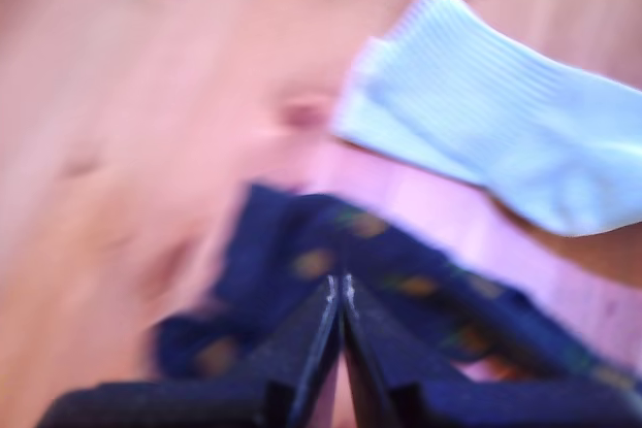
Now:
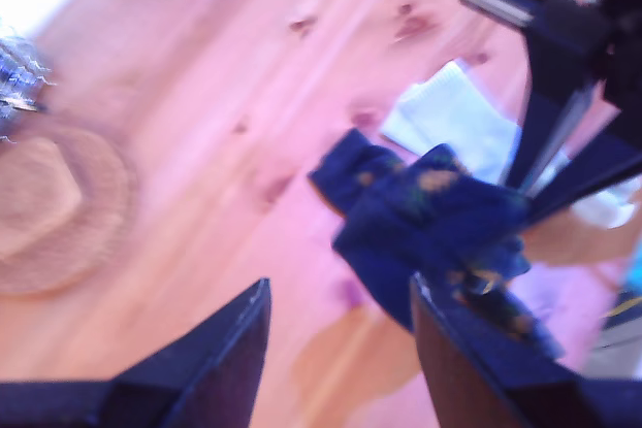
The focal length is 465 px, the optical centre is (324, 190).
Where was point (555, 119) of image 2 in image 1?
moved
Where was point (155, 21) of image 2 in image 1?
out of view
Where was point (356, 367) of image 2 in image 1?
out of view
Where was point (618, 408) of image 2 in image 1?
on the gripper
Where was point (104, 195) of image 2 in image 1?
out of view
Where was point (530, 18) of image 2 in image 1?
moved
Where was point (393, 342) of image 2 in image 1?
hidden
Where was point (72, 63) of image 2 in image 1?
out of view
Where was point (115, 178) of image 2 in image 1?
out of view
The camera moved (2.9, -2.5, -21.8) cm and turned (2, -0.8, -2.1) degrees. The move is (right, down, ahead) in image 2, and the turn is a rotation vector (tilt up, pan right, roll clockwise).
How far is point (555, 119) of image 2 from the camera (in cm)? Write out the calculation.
Same point in image 1: it moved, so can't triangulate
Estimated depth ≈ 22.5 cm
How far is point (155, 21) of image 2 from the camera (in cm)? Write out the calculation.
Same point in image 1: out of view, so can't triangulate
Estimated depth ≈ 57.7 cm
